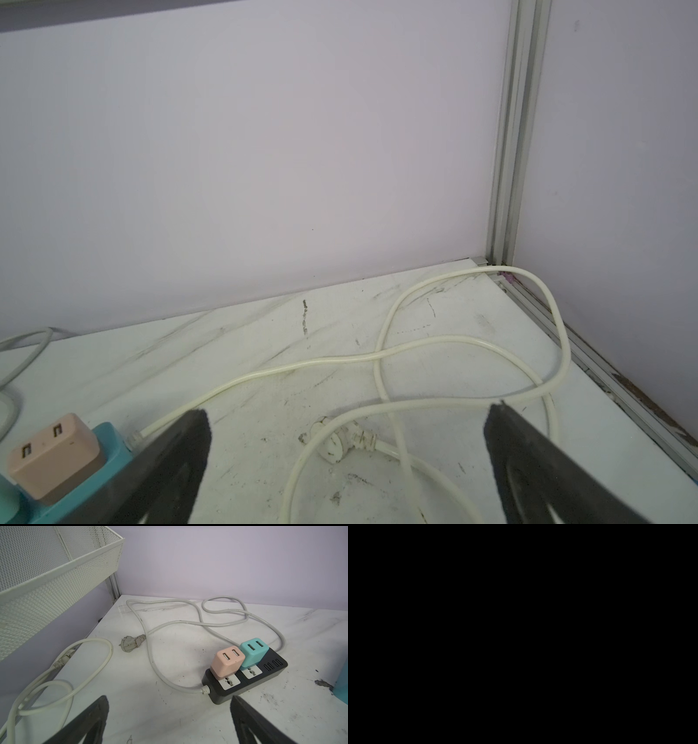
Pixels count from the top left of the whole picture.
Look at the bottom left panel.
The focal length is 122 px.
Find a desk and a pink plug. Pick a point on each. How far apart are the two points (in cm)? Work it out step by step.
Desk: pixel (188, 724), depth ≈ 19.0 cm
Pink plug: pixel (226, 661), depth ≈ 17.8 cm
Offset across the image ≈ 10.8 cm
Depth offset = 19.0 − 17.8 = 1.2 cm
Distance = √(offset across the image² + depth offset²) = √(10.8² + 1.2²) = 10.9 cm
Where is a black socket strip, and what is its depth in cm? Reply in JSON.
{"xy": [263, 677], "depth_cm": 21.2}
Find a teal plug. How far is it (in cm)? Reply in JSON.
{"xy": [253, 651], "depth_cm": 19.2}
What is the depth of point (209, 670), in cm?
21.9
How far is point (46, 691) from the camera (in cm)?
22.3
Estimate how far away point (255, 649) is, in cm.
19.4
